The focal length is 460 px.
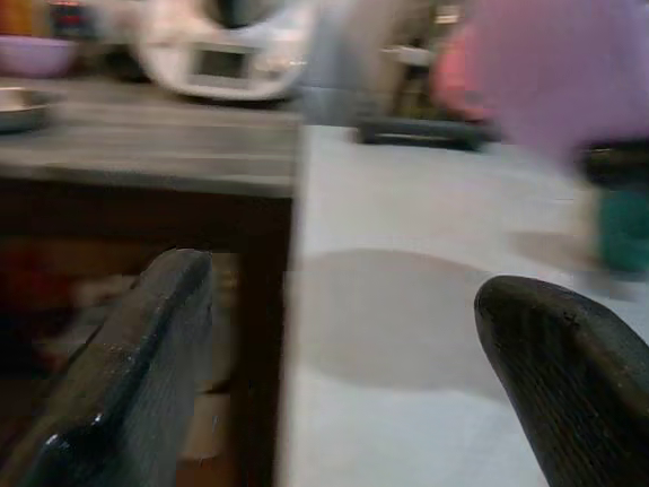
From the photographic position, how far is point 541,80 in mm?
179

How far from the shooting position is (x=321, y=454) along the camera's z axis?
15.8cm

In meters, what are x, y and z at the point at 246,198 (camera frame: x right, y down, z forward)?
(-0.079, -0.046, 0.461)

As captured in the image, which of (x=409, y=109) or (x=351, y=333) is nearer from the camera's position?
(x=351, y=333)

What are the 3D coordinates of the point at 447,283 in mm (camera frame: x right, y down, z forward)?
(78, 25, 288)

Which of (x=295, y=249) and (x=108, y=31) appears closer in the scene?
(x=295, y=249)

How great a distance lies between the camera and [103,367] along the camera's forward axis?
6.0 cm

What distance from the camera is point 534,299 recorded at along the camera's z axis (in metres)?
0.084

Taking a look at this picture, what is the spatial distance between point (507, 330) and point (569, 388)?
0.021 m

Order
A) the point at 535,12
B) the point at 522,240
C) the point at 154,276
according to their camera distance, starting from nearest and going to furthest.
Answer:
the point at 154,276, the point at 535,12, the point at 522,240

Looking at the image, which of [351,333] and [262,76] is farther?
[262,76]

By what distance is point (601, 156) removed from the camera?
0.569ft

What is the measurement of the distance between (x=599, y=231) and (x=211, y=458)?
0.917 m

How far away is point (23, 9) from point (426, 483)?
114.5 centimetres

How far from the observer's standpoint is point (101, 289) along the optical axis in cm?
102.7

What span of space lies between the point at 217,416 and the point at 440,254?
29.09 inches

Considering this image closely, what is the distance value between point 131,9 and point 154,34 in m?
0.202

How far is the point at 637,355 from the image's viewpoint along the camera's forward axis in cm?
6.5

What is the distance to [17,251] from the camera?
1027mm

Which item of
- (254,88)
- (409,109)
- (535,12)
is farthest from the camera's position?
(409,109)

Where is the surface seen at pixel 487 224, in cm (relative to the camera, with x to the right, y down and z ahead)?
(14.1, -1.7, 39.3)

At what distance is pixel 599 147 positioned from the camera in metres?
0.175

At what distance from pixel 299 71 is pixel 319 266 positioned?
23.73 inches
